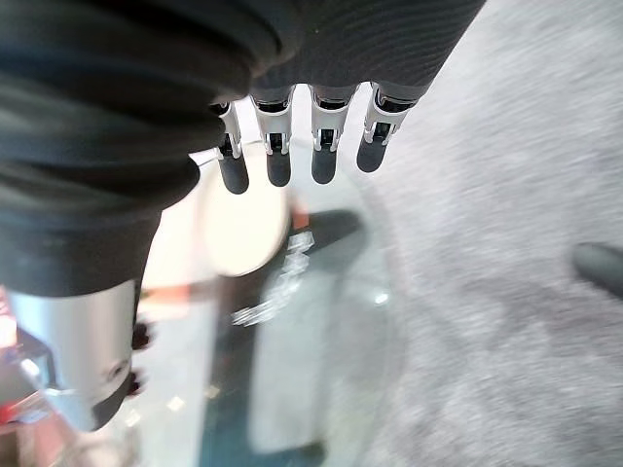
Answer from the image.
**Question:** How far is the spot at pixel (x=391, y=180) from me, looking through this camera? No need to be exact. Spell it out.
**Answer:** Seventy-three centimetres.

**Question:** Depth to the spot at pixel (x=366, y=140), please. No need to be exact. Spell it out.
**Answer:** Seventeen centimetres.

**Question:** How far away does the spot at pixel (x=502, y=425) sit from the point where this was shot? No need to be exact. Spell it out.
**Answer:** Fifty-six centimetres.

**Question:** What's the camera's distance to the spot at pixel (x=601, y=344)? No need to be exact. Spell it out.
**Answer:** Forty-eight centimetres.

